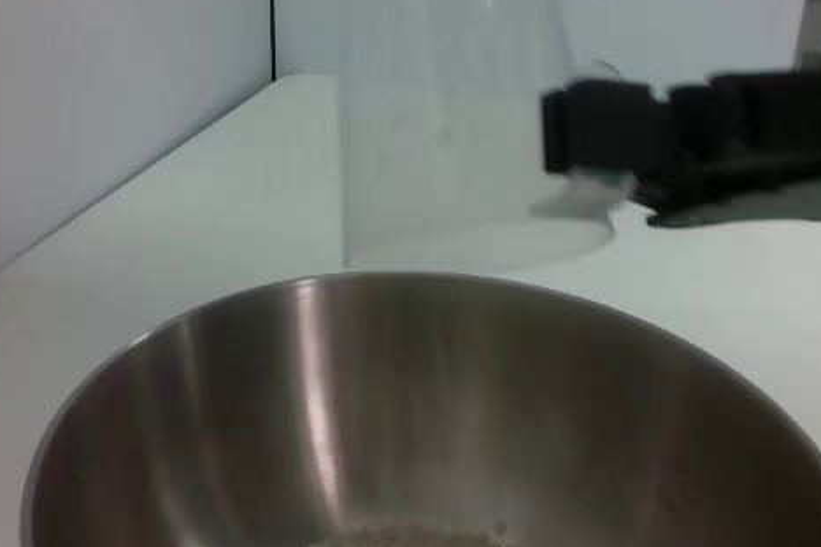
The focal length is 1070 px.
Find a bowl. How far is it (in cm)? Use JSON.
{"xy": [288, 414], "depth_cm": 38.9}
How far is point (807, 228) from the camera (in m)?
0.615
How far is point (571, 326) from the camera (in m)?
0.380
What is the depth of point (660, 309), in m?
0.536
